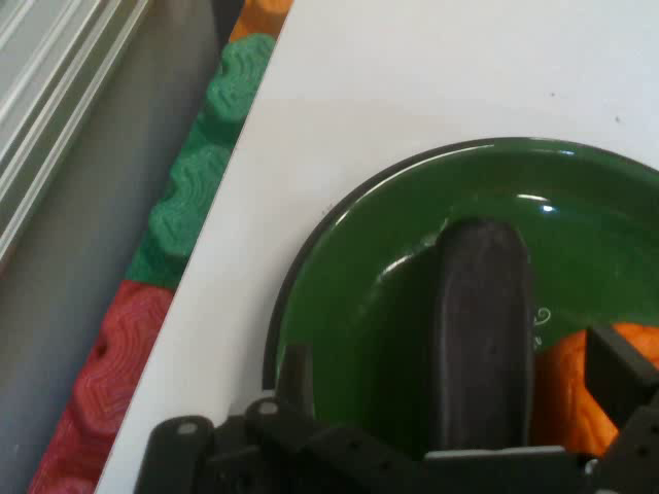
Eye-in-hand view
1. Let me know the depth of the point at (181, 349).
27.2 cm
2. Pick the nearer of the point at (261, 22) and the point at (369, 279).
The point at (369, 279)
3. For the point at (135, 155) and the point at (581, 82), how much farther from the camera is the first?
35.3 cm
